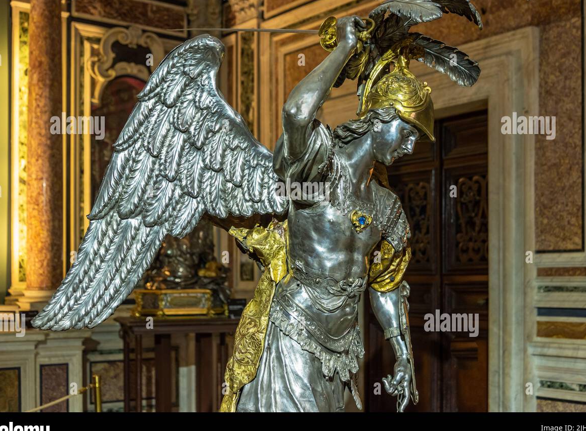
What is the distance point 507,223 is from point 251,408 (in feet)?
9.47

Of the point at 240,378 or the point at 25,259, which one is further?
the point at 25,259

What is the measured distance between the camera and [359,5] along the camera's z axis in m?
6.46

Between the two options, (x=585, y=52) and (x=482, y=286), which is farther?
(x=482, y=286)

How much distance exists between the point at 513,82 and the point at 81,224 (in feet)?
13.7

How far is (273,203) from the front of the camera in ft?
9.91

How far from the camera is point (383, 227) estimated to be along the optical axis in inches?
121

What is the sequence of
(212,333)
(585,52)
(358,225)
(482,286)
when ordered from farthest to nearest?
(212,333) > (482,286) > (585,52) > (358,225)

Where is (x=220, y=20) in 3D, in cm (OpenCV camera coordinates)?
(-73, -196, 809)

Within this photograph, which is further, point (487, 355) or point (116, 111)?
point (116, 111)

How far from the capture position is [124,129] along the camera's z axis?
3.13m

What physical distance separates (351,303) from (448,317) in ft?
10.7

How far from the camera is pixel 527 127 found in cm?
527

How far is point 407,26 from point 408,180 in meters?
3.63

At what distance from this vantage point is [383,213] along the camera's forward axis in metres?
3.07

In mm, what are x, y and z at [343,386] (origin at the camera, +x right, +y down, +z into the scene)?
(197, 662, 3108)

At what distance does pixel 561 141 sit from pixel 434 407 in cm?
231

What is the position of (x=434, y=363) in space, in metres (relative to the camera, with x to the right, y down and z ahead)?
(1.09, 1.14, 6.15)

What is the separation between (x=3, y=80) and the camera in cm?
714

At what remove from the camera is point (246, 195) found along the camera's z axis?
3045 mm

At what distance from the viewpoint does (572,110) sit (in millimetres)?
5008

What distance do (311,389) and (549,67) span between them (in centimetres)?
315

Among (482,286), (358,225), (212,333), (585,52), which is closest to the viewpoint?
(358,225)
